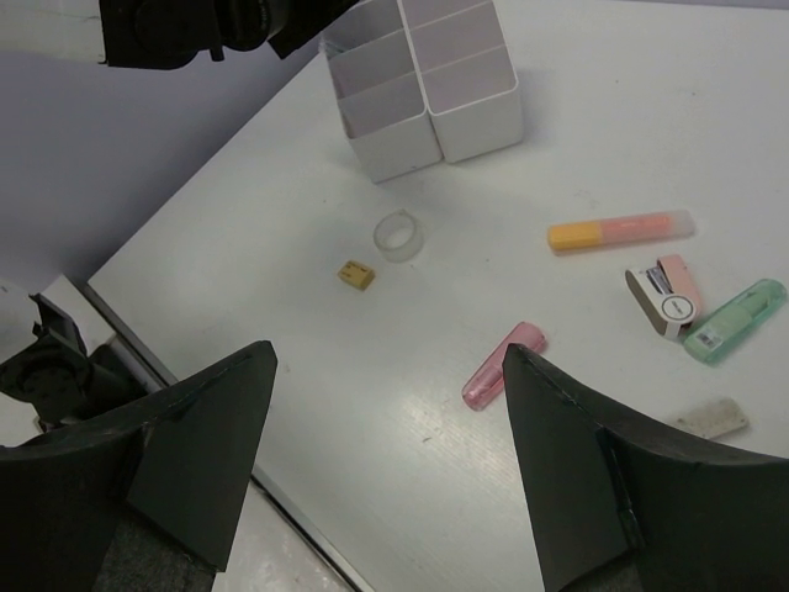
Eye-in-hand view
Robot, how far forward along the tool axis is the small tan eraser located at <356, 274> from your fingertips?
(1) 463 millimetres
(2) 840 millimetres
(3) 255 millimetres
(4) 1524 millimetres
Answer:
(3) 255 millimetres
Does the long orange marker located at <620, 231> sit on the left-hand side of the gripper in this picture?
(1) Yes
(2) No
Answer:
(2) No
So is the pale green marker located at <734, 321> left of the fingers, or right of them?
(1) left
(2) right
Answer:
(2) right
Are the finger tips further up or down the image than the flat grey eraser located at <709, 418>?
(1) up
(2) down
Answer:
(1) up
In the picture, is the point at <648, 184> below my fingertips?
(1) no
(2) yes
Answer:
(1) no
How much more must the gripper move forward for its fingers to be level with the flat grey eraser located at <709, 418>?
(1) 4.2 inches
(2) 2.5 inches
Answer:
(2) 2.5 inches
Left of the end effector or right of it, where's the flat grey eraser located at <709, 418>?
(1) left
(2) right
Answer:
(2) right
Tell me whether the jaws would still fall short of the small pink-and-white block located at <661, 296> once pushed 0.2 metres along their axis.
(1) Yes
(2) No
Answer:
(2) No
